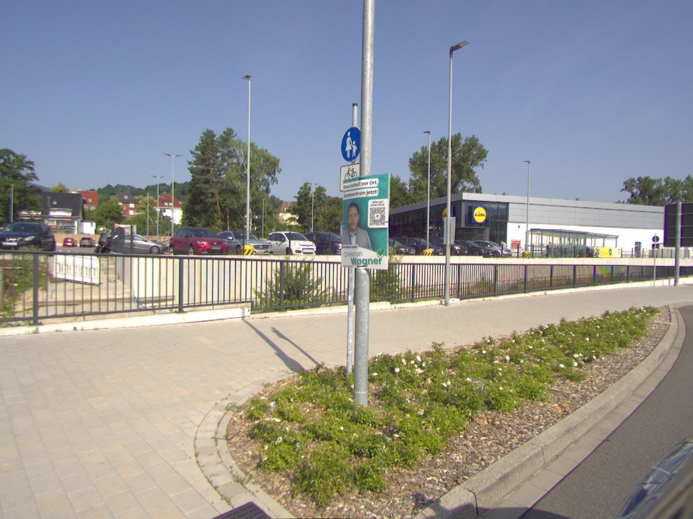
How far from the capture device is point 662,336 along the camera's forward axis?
897 centimetres

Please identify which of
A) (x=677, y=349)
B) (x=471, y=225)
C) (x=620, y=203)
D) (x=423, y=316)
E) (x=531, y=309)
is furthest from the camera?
(x=620, y=203)

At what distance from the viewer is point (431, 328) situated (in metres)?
9.49

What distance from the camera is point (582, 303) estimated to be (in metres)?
15.8

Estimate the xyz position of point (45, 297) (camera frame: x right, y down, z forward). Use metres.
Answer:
(-10.13, 1.25, 13.87)

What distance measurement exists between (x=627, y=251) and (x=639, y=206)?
19.9 feet

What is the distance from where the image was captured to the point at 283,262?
10171mm

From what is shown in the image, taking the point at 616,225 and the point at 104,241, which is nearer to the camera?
the point at 104,241

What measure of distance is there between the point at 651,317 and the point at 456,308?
16.2 feet

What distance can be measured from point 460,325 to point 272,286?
803 centimetres

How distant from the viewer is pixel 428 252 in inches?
1117

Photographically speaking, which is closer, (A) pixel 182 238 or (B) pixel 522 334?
(B) pixel 522 334

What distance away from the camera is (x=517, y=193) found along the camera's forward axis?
5149 centimetres

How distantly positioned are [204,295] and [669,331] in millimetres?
15081

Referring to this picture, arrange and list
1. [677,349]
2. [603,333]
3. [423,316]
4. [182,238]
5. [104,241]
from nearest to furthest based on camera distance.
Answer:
1. [677,349]
2. [603,333]
3. [423,316]
4. [182,238]
5. [104,241]

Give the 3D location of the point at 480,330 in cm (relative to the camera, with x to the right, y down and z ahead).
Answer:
(293, 150, 965)

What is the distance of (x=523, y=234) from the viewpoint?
173 feet

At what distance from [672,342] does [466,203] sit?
4236 cm

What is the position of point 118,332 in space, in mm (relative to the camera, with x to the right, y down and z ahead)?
(-3909, 1209, 7165)

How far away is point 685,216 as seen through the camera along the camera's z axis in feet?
101

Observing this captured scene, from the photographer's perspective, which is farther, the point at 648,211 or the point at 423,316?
the point at 648,211

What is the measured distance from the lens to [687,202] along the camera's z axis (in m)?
30.7

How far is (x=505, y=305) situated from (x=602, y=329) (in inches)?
203
